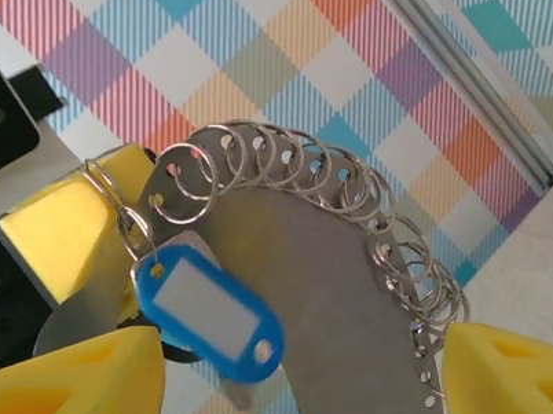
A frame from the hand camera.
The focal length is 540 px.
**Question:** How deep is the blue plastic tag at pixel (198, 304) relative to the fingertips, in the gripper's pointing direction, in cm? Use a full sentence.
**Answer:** The approach-axis offset between the TCP and the blue plastic tag at pixel (198, 304) is 5 centimetres.

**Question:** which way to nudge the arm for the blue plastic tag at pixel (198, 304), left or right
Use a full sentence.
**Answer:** The blue plastic tag at pixel (198, 304) lies to the gripper's left.

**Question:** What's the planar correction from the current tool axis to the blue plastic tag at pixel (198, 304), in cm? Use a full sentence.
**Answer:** To line the gripper up with the blue plastic tag at pixel (198, 304) in its own frame, it should move 3 centimetres to the left and 4 centimetres down.

